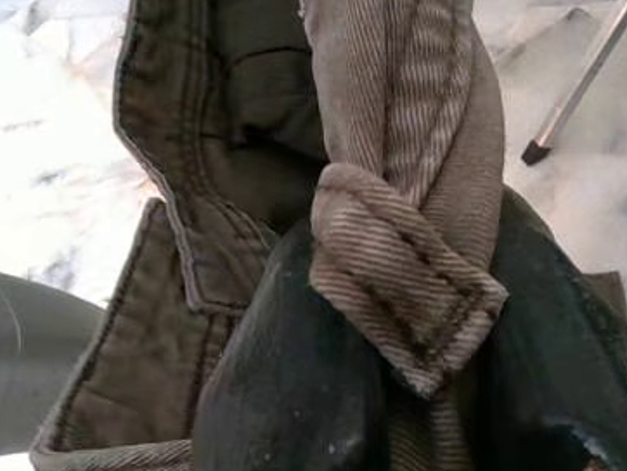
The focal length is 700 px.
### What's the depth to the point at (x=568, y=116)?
About 106.3 cm.

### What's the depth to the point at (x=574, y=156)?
About 101.6 cm.

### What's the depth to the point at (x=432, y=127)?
About 7.5 cm.

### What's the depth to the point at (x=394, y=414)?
About 5.9 cm.

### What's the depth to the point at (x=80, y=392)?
About 9.1 cm.

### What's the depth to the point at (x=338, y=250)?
About 6.3 cm.

